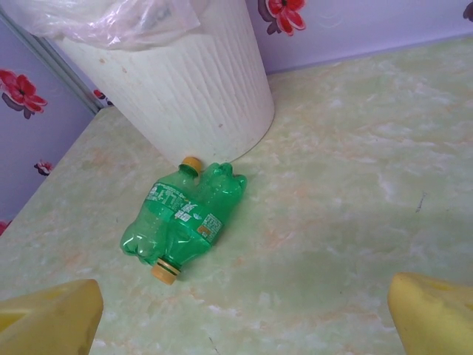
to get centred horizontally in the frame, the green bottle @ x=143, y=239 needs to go right.
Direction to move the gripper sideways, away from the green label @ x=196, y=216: right.
